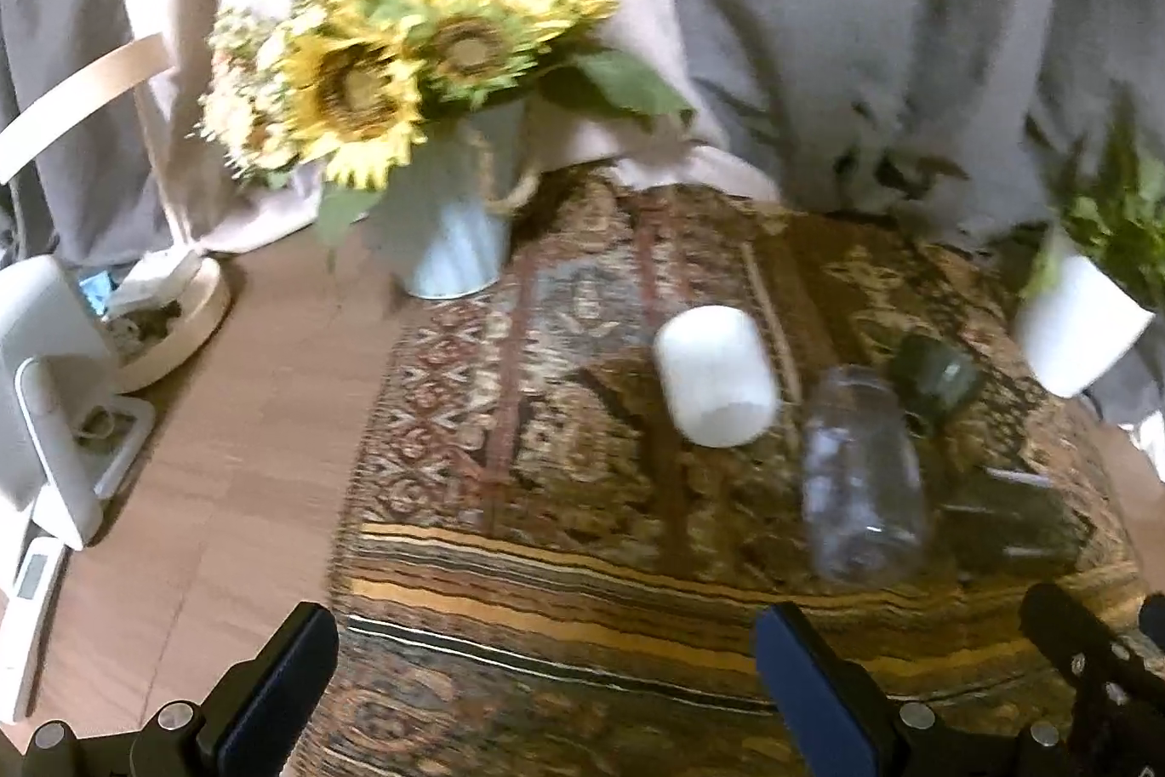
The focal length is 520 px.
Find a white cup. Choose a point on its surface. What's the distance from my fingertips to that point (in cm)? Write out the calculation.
Where the fingertips would meet: pixel (545, 593), depth ≈ 13.1 cm
White cup: pixel (719, 383), depth ≈ 27.8 cm
Forward = object depth − fingertip depth = 27.8 − 13.1 = 14.7 cm
Right of the fingertips ≈ 9.6 cm
Down from the fingertips ≈ -7.6 cm
Total distance = √(forward² + right² + down²) = √(14.7² + 9.6² + (-7.6)²) = 19.1 cm
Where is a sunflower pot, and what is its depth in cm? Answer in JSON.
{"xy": [435, 229], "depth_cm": 35.1}
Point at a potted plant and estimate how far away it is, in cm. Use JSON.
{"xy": [397, 79], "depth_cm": 19.5}
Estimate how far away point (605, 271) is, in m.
0.430
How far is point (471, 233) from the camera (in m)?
0.364
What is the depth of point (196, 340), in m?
0.396
